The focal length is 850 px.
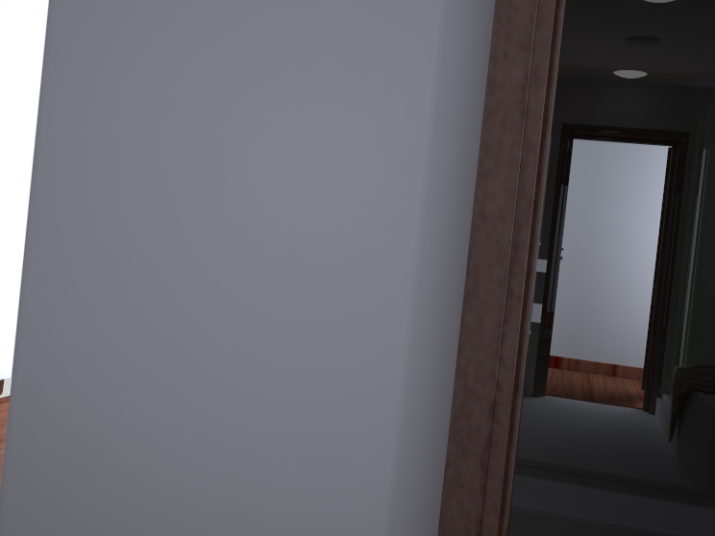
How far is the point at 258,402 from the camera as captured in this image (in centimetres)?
131

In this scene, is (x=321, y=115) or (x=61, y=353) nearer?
(x=321, y=115)

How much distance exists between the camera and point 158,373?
1.35 m

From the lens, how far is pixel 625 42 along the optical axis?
366cm

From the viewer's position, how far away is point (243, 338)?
1.31 metres

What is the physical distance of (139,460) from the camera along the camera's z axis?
4.46 ft

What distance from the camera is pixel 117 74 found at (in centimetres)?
135

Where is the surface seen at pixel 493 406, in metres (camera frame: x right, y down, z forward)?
(0.19, 0.19, 1.17)

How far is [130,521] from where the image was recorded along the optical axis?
4.48 ft

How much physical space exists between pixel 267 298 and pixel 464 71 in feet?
1.47

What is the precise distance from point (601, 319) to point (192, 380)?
272 cm

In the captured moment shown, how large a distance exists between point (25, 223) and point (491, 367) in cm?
390

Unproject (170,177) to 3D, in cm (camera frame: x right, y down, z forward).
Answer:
(-29, -14, 133)

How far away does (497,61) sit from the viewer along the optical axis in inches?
45.5

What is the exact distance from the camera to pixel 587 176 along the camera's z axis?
3713 millimetres

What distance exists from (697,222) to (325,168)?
109 inches

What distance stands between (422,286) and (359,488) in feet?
1.03

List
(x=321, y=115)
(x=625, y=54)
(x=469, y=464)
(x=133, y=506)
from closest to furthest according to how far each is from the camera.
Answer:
(x=469, y=464) < (x=321, y=115) < (x=133, y=506) < (x=625, y=54)

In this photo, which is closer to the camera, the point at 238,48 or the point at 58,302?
the point at 238,48

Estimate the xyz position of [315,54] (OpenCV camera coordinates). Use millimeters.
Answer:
(-63, -322, 1271)

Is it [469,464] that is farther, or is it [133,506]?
[133,506]

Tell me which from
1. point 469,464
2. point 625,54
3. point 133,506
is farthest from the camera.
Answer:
point 625,54

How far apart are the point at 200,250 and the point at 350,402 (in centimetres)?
33
